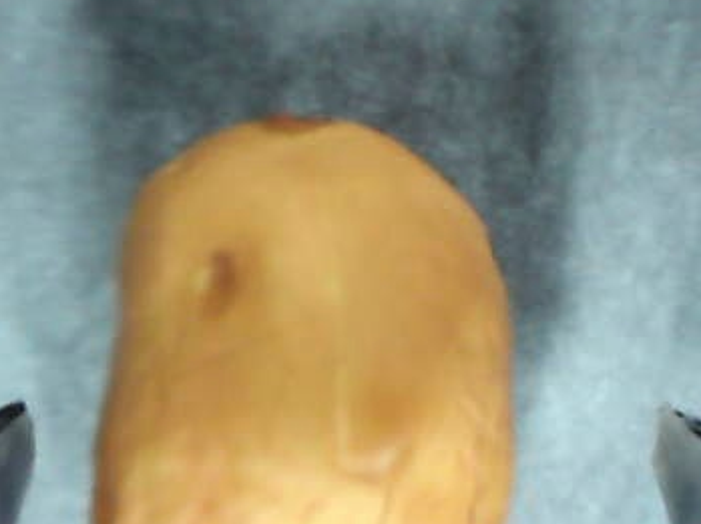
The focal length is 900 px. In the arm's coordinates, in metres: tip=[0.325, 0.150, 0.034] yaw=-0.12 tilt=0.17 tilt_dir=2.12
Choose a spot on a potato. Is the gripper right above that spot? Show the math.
Potato: at (302, 418)
Going straight down, the gripper lands at: (362, 429)
Error right in the picture ≈ -0.004 m
Error up in the picture ≈ 0.016 m
Picture right, in the arm's axes = (cos(yaw), sin(yaw)) = (cos(-0.12), sin(-0.12)) = (0.993, -0.120)
Picture up, in the arm's axes = (-sin(yaw), cos(yaw)) = (0.120, 0.993)
Move = error right × picture right + error up × picture up = -0.004 × (0.993, -0.120) + 0.016 × (0.120, 0.993) = (-0.002, 0.016) m
Target = tip + move = (0.325, 0.150) + (-0.002, 0.016) = (0.323, 0.166) m
Length of the move = √((-0.002)² + 0.016²) = 0.016 m
Lined up (within 0.02 m)? 0.016 < 0.02, so yes
